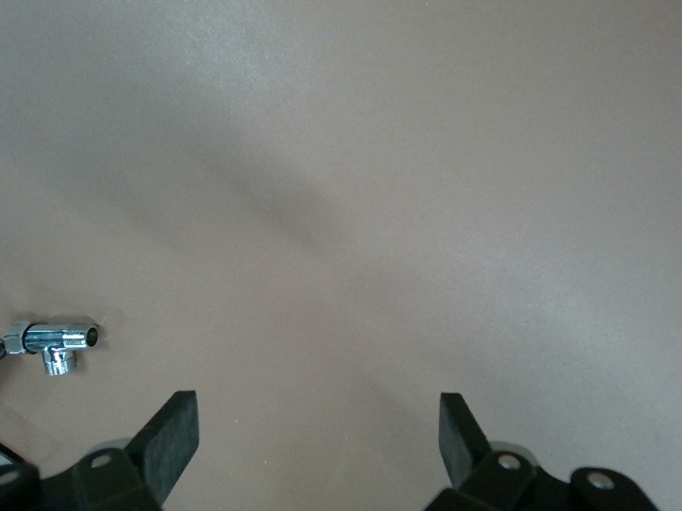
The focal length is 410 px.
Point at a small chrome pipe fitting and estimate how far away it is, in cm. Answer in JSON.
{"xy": [58, 341], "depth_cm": 29.8}
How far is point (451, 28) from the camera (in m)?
0.26
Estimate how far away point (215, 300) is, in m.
0.31
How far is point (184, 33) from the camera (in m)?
0.27
